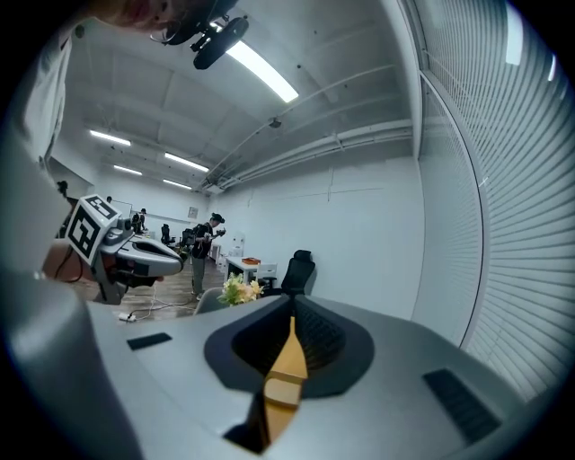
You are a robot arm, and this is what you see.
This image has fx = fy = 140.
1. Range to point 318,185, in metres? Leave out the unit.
2.39
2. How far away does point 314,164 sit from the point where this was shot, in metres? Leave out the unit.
2.54
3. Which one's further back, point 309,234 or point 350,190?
point 309,234
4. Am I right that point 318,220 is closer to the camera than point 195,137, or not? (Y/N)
Y
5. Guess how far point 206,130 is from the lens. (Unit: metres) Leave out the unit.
2.71
